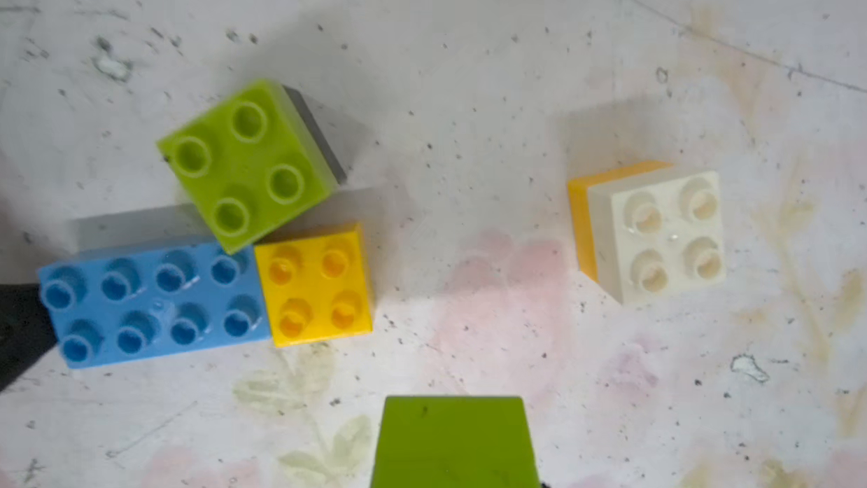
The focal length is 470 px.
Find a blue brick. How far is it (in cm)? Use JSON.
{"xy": [140, 302], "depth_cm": 14.3}
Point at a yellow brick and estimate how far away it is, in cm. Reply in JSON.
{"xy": [312, 269], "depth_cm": 14.3}
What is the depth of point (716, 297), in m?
0.183
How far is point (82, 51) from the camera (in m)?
0.147
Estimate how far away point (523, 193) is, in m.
0.168
